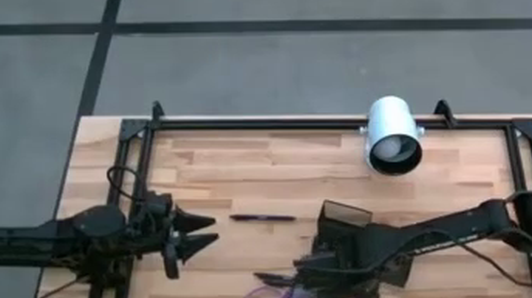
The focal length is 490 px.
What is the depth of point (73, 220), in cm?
84.2
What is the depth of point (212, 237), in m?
0.90
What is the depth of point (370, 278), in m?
0.71
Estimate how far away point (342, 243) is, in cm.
76.2
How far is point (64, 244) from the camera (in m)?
0.82
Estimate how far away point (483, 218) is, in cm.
67.3
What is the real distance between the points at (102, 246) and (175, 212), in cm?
15.9
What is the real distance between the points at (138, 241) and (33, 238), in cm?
17.1
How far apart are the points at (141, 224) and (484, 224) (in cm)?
57.3
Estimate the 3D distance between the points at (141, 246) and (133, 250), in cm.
1.6
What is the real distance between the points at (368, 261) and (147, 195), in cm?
41.8
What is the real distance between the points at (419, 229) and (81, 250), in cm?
54.3
